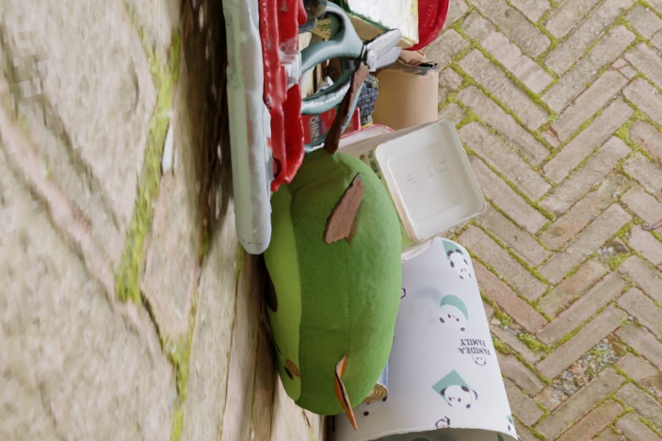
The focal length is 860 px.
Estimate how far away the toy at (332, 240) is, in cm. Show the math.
Edge pixels: (348, 93), (336, 415)
Actual size ≈ 20.7 cm
Size in the image = √((348 - 336)² + (415 - 93)²) = 322 px
Distance from the camera = focal length × actual size / size in the image = 860 × 20.7 / 322 = 55.3 cm
